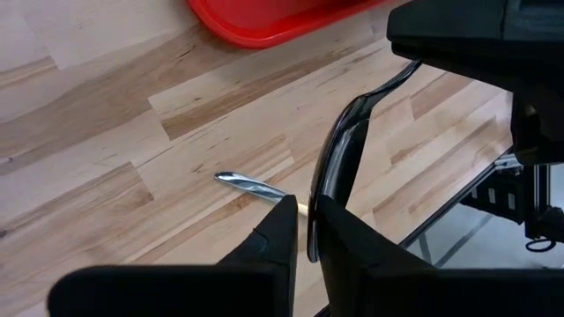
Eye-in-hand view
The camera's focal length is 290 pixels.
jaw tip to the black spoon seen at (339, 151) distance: 3 cm
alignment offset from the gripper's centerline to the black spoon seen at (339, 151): right 1 cm, then up 2 cm
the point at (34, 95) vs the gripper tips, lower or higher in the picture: higher
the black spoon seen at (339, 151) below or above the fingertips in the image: above
